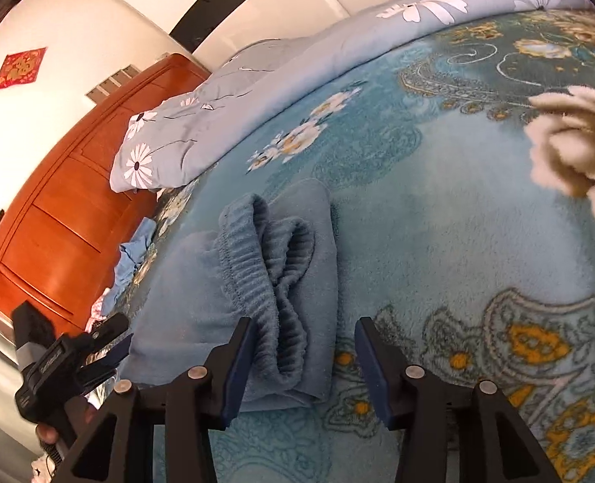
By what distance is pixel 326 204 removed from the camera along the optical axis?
0.179 meters

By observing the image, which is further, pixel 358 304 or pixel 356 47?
pixel 356 47

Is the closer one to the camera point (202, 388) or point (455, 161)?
point (202, 388)

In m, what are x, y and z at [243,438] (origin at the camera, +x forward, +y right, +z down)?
(0.120, -0.034, 0.119)

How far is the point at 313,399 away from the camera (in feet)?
0.354

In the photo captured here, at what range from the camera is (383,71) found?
30.7cm

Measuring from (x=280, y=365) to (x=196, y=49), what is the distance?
2.155 m

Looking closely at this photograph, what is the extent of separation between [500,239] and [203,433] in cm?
13.8

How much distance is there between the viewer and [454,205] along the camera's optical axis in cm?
12.2

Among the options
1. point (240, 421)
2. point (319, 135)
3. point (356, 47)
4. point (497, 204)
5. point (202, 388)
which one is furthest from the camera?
point (356, 47)

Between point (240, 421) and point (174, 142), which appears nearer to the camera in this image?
point (240, 421)

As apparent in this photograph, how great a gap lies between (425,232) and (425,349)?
0.207 feet

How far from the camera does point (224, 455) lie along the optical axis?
0.120 meters

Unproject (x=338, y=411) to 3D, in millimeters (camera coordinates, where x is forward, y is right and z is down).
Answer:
(100, 19, 79)

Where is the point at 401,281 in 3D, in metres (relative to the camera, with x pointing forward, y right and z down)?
(0.121, 0.052, 0.020)

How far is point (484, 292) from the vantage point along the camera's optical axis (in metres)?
0.087

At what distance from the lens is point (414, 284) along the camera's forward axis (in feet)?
0.376

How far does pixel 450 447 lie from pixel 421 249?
0.316ft

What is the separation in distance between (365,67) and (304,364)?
1.515 ft

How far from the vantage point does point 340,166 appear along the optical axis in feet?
0.739

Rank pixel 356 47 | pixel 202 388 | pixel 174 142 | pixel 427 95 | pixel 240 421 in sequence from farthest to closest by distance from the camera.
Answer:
1. pixel 174 142
2. pixel 356 47
3. pixel 427 95
4. pixel 240 421
5. pixel 202 388

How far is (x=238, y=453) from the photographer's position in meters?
0.115

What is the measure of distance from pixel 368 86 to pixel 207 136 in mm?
536
